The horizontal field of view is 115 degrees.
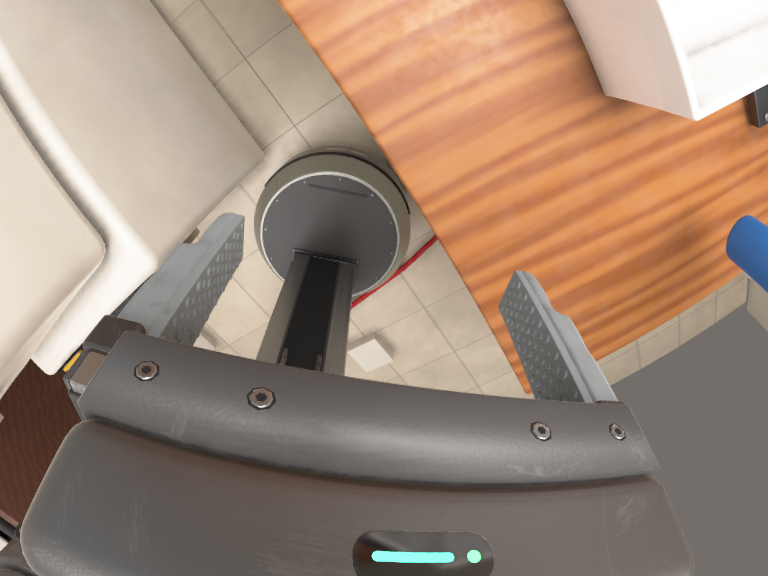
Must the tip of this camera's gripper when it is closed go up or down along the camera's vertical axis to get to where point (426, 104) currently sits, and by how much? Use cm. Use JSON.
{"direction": "up", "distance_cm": 23.1}

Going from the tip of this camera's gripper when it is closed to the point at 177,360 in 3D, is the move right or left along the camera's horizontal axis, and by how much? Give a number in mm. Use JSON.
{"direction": "left", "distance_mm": 34}

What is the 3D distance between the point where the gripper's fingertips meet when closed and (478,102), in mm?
408

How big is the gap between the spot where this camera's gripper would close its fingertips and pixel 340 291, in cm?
99.4

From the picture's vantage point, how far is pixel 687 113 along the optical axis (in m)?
0.28

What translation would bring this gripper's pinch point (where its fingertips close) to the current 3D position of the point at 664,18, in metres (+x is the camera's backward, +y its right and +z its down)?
(-0.072, 0.263, -0.241)

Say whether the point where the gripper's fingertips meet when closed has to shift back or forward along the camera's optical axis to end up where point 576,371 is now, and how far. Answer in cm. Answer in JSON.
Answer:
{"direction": "back", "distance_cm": 4.8}

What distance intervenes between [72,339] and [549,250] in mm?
1073

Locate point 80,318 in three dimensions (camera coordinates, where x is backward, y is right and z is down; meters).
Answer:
(-0.689, -0.703, 0.071)

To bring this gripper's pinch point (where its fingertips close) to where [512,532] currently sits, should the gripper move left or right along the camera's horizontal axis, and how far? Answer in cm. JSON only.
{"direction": "right", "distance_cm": 2.0}

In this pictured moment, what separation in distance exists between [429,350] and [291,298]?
3.253 feet

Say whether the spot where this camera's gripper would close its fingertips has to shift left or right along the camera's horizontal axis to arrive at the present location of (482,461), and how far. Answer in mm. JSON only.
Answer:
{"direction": "right", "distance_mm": 18}

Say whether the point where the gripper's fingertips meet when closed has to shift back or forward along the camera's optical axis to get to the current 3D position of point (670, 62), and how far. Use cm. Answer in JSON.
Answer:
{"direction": "forward", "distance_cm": 10.6}

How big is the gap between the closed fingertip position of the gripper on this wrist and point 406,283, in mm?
1506

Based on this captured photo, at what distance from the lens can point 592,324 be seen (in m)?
0.67

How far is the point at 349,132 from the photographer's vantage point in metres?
1.30

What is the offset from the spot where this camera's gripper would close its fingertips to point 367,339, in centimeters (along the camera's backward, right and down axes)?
(-162.3, -7.6, 25.1)

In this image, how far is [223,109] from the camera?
45.49 inches

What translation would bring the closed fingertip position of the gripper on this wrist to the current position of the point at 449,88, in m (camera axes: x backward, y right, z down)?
(-0.297, 0.087, -0.251)

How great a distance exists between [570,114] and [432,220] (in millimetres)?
261
